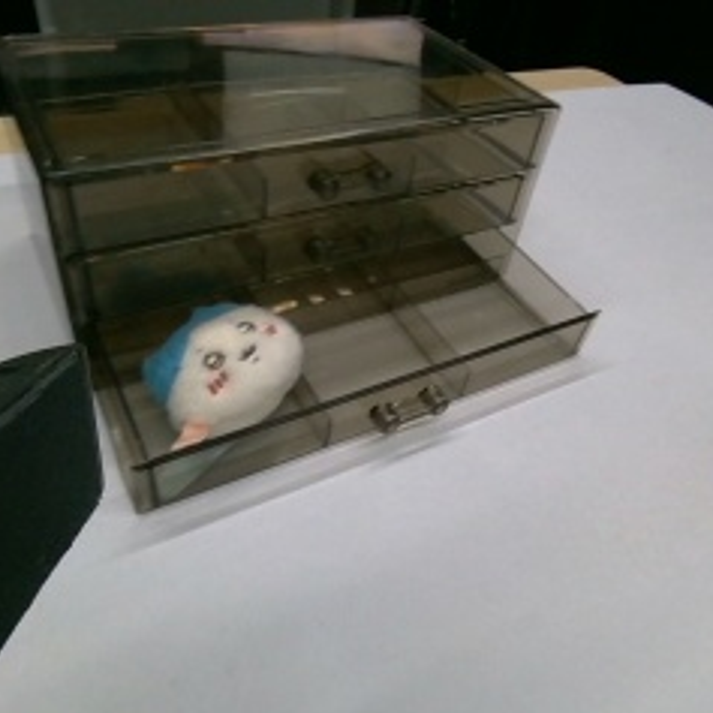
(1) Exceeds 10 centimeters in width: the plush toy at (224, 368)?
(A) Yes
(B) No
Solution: B
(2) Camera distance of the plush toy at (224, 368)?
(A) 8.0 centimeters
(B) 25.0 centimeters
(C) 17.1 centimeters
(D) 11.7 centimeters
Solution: B
